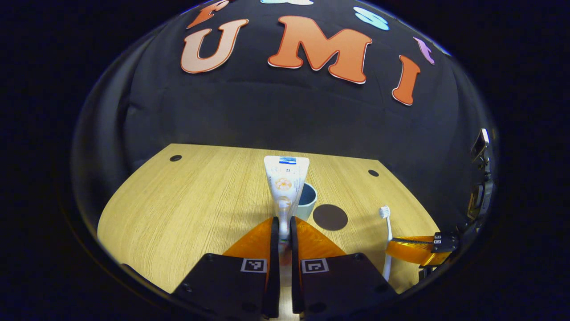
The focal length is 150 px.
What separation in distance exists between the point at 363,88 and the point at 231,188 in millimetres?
660

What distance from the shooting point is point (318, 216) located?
1.186 ft

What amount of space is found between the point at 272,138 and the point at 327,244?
1.832 feet

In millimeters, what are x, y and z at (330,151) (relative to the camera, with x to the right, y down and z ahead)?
(214, -70, 656)

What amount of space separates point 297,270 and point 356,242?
0.33 metres

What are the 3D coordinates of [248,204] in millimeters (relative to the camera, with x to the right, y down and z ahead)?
(-101, 126, 371)

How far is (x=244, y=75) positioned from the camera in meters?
0.42

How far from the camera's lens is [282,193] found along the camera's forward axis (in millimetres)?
135

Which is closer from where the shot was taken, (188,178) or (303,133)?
(188,178)

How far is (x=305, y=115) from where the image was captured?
54.1 cm

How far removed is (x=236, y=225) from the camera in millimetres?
301

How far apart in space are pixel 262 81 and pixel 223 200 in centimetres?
48.0

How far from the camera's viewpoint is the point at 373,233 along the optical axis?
1.016ft

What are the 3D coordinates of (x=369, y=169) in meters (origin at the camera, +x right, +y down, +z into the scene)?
(0.441, 0.032, 0.652)

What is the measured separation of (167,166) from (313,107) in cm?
65.5

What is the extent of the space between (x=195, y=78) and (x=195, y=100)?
111mm

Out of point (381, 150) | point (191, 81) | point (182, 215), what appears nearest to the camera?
point (182, 215)

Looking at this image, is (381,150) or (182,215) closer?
(182,215)

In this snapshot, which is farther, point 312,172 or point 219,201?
point 312,172

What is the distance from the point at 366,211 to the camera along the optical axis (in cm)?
39.1

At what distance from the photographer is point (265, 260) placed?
0.223 ft

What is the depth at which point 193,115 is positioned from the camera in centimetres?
50.7

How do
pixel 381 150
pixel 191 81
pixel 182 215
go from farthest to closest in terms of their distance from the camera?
pixel 381 150, pixel 191 81, pixel 182 215
